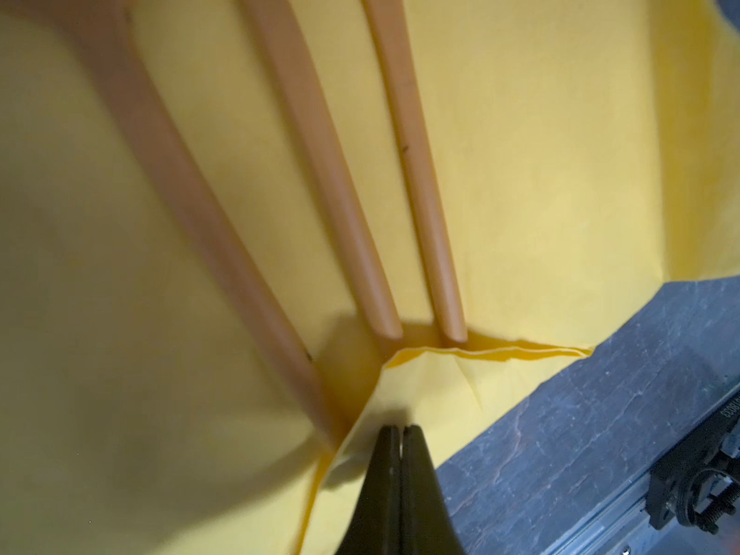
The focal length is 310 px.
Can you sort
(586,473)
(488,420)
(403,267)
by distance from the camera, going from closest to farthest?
(403,267) < (488,420) < (586,473)

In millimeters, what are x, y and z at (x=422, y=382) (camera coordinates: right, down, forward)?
(17, 30, 95)

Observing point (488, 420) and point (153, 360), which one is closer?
point (153, 360)

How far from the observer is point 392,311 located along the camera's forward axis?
86mm

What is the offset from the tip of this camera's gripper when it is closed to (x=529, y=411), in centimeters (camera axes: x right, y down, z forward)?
(6.3, 0.8, 3.9)

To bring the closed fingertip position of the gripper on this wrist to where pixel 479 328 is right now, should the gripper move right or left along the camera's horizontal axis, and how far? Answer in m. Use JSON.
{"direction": "right", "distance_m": 0.028}

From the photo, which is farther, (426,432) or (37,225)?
(426,432)

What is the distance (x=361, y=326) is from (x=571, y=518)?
20.5 cm

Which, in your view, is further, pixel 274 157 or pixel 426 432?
pixel 426 432

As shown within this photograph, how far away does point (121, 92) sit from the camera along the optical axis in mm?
57

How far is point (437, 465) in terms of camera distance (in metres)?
0.113

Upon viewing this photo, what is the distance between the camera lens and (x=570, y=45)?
7.7 cm

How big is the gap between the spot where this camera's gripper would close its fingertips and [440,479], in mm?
48

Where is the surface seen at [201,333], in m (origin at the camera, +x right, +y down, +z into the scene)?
(-0.037, 0.012, 0.074)

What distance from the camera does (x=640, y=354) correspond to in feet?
0.504

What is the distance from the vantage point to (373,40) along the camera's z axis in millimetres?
65

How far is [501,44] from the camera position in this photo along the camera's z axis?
72mm

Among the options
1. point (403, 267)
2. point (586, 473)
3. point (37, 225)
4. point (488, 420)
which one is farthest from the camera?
point (586, 473)

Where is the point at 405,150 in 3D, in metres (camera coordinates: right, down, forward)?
(0.009, -0.029, 0.073)

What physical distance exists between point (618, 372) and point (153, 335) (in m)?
0.195

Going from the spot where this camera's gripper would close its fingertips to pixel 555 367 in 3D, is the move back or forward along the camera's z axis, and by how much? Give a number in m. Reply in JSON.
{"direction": "forward", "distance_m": 0.028}

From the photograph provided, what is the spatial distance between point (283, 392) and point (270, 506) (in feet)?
0.115

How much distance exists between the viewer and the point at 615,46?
81mm

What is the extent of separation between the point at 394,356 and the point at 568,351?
8.2 centimetres

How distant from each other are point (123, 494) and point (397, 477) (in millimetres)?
65

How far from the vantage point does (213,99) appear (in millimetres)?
61
